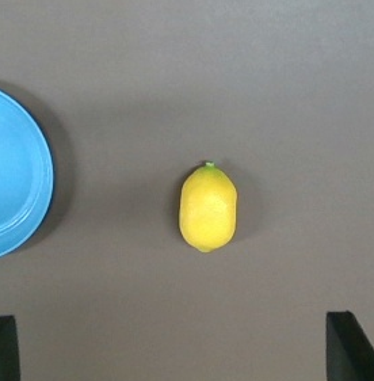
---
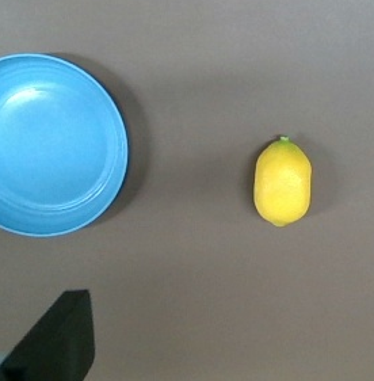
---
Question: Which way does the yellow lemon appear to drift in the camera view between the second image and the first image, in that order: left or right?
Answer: left

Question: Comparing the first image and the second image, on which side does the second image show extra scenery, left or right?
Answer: left

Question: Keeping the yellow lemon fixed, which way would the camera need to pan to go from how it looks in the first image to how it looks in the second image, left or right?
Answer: left

